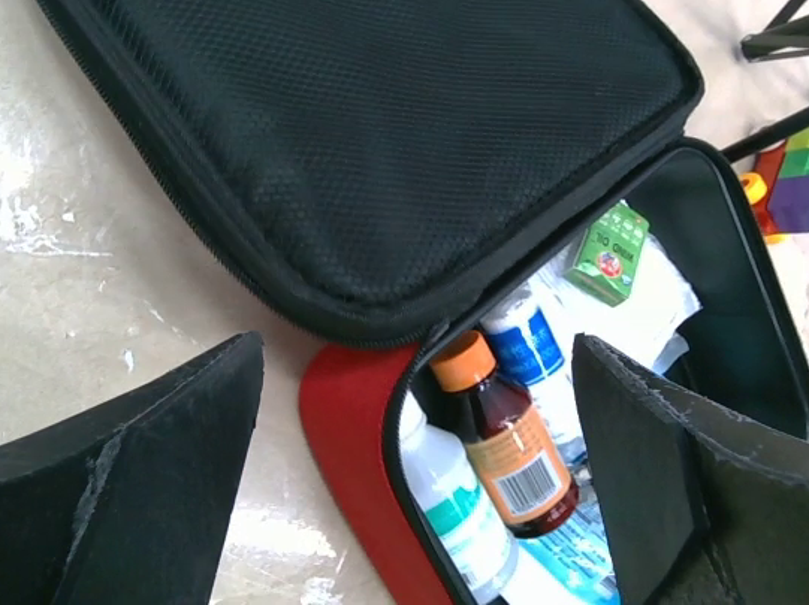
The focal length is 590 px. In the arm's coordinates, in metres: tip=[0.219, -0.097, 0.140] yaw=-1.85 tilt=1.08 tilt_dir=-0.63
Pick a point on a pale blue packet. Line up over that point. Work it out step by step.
Pale blue packet: pixel (573, 551)
Going straight down, the gripper lands at: (342, 343)
Offset right in the picture ≈ 0.158 m
Offset up in the picture ≈ -0.112 m
Picture right, in the arm's axes = (cos(yaw), sin(yaw)) = (cos(-1.85), sin(-1.85)) = (-0.276, -0.961)
Picture up, in the arm's axes = (-sin(yaw), cos(yaw)) = (0.961, -0.276)
Move = offset right × picture right + offset up × picture up = 0.158 × (-0.276, -0.961) + (-0.112) × (0.961, -0.276) = (-0.151, -0.121) m
New position = tip + move = (0.219, -0.097) + (-0.151, -0.121) = (0.068, -0.218) m
Length of the move = √((-0.151)² + (-0.121)²) = 0.193 m
Already lined up (within 0.02 m)? 0.193 ≥ 0.02, so no
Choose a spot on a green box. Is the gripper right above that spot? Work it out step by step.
Green box: pixel (603, 269)
Going straight down, the gripper lands at: (342, 343)
Offset right in the picture ≈ 0.163 m
Offset up in the picture ≈ 0.036 m
Picture right, in the arm's axes = (cos(yaw), sin(yaw)) = (cos(-1.85), sin(-1.85)) = (-0.276, -0.961)
Picture up, in the arm's axes = (-sin(yaw), cos(yaw)) = (0.961, -0.276)
Move = offset right × picture right + offset up × picture up = 0.163 × (-0.276, -0.961) + 0.036 × (0.961, -0.276) = (-0.010, -0.167) m
New position = tip + move = (0.219, -0.097) + (-0.010, -0.167) = (0.209, -0.264) m
Length of the move = √((-0.010)² + (-0.167)²) = 0.167 m
Lined up (within 0.02 m)? 0.167 ≥ 0.02, so no
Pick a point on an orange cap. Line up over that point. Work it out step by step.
Orange cap: pixel (465, 362)
Going straight down, the gripper lands at: (342, 343)
Offset right in the picture ≈ 0.081 m
Offset up in the picture ≈ -0.010 m
Picture right, in the arm's axes = (cos(yaw), sin(yaw)) = (cos(-1.85), sin(-1.85)) = (-0.276, -0.961)
Picture up, in the arm's axes = (-sin(yaw), cos(yaw)) = (0.961, -0.276)
Move = offset right × picture right + offset up × picture up = 0.081 × (-0.276, -0.961) + (-0.010) × (0.961, -0.276) = (-0.032, -0.075) m
New position = tip + move = (0.219, -0.097) + (-0.032, -0.075) = (0.187, -0.172) m
Length of the move = √((-0.032)² + (-0.075)²) = 0.082 m
Already lined up (within 0.02 m)? 0.082 ≥ 0.02, so no
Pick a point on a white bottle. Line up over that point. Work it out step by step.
White bottle: pixel (446, 489)
Going straight down, the gripper lands at: (342, 343)
Offset right in the picture ≈ 0.064 m
Offset up in the picture ≈ -0.062 m
Picture right, in the arm's axes = (cos(yaw), sin(yaw)) = (cos(-1.85), sin(-1.85)) = (-0.276, -0.961)
Picture up, in the arm's axes = (-sin(yaw), cos(yaw)) = (0.961, -0.276)
Move = offset right × picture right + offset up × picture up = 0.064 × (-0.276, -0.961) + (-0.062) × (0.961, -0.276) = (-0.077, -0.044) m
New position = tip + move = (0.219, -0.097) + (-0.077, -0.044) = (0.142, -0.141) m
Length of the move = √((-0.077)² + (-0.044)²) = 0.089 m
Already lined up (within 0.02 m)? 0.089 ≥ 0.02, so no
